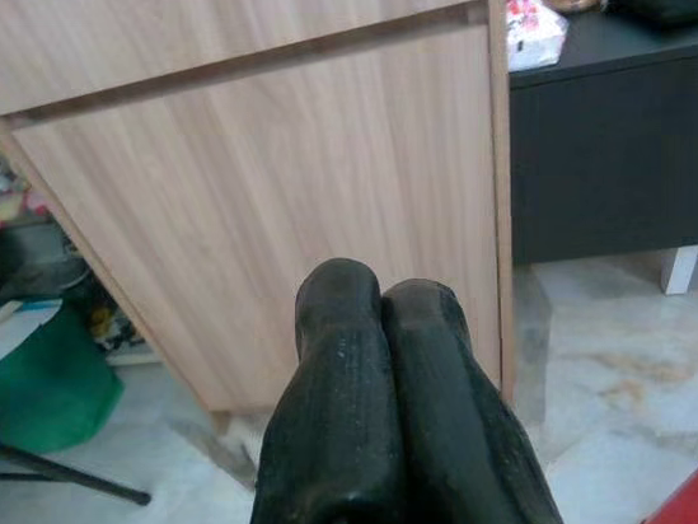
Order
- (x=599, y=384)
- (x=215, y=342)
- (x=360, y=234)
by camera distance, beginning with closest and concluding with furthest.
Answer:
(x=360, y=234)
(x=215, y=342)
(x=599, y=384)

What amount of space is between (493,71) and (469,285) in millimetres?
298

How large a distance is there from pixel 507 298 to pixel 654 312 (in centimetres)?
48.9

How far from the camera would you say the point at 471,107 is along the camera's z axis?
21.33 inches

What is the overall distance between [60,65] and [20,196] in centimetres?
60.8

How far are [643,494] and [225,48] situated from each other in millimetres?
859

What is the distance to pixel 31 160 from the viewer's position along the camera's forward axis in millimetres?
617

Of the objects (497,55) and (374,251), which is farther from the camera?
(374,251)

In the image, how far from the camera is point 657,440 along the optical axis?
32.93 inches

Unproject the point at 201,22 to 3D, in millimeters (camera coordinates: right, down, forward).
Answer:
(-144, -234, 498)

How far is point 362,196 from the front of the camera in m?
0.623

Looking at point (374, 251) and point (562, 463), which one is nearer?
point (374, 251)

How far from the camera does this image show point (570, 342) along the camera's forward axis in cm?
100.9

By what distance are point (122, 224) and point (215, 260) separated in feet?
0.427

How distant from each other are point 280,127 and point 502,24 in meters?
0.248

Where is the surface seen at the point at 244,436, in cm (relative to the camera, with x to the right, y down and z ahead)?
(-20.9, 35.1, 100.3)

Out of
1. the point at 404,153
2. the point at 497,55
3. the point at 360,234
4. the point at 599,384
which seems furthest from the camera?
the point at 599,384

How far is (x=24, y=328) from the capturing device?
1.018m

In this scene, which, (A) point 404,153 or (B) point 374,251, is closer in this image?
(A) point 404,153

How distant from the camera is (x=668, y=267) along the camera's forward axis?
101.9 centimetres

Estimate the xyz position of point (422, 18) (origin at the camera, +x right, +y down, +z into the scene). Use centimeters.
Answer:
(7.0, -23.0, 48.7)

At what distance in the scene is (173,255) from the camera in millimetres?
707

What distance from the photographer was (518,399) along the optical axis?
94.1 cm
